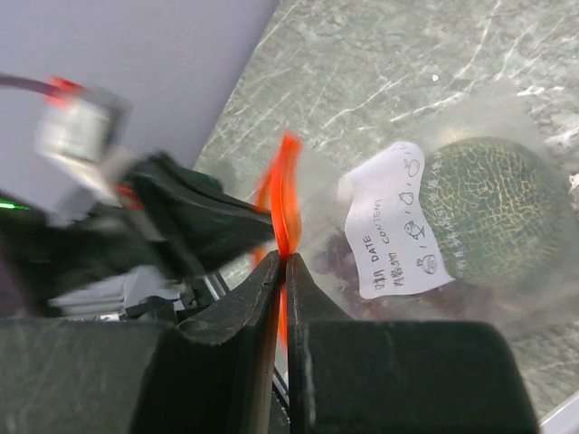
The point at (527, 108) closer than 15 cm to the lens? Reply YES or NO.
NO
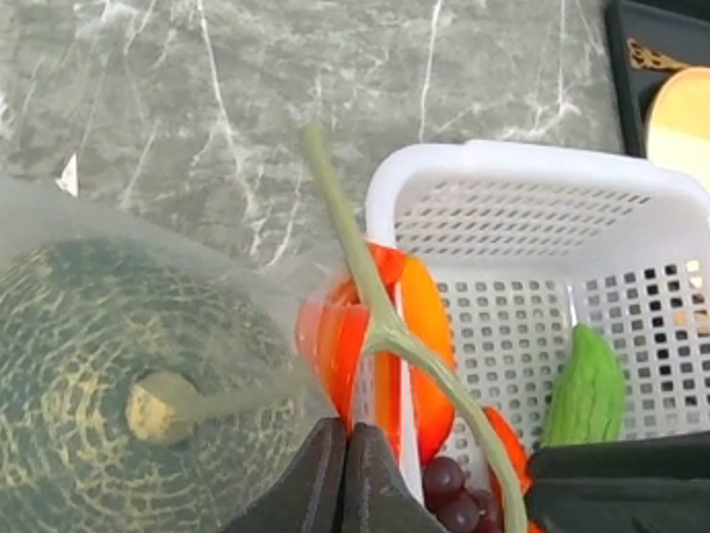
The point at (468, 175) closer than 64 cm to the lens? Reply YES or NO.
YES
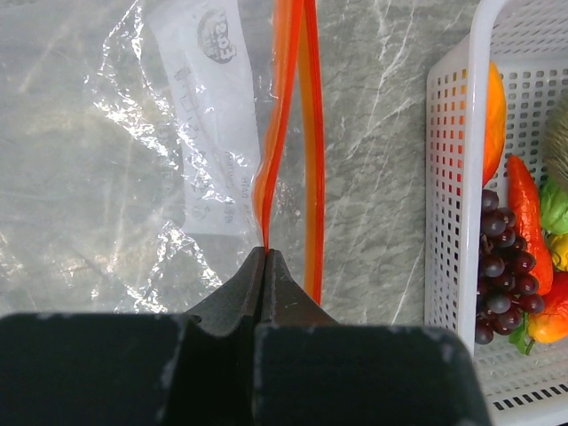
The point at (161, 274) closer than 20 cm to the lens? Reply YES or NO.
NO
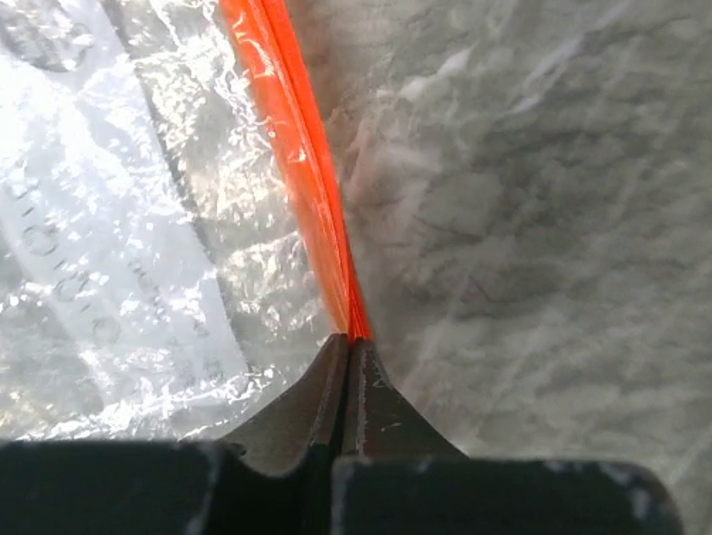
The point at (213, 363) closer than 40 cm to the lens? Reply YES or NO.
YES
